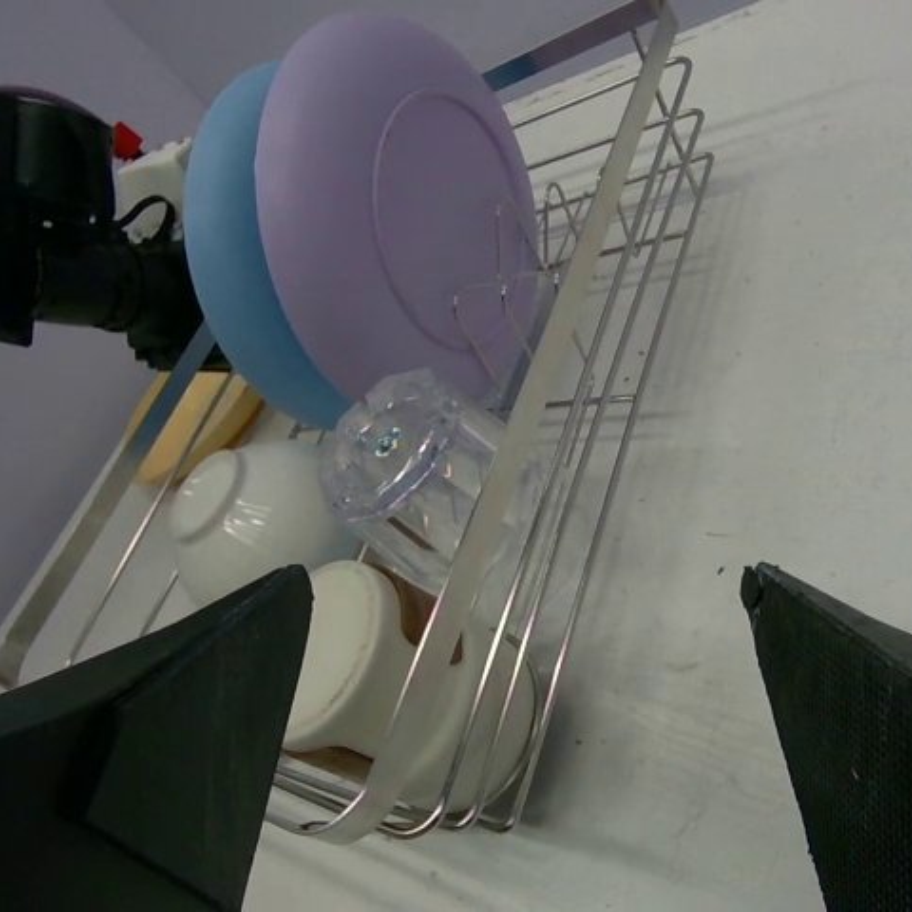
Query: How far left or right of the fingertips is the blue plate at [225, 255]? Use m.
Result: Left 0.134 m
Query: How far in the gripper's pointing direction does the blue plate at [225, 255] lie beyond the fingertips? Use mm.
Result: Around 200 mm
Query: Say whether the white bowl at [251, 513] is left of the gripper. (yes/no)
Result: Yes
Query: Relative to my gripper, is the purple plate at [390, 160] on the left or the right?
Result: Left
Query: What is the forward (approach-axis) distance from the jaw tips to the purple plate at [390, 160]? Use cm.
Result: Around 22.6 cm
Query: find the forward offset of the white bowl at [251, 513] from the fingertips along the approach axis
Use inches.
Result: Around 5.6 in
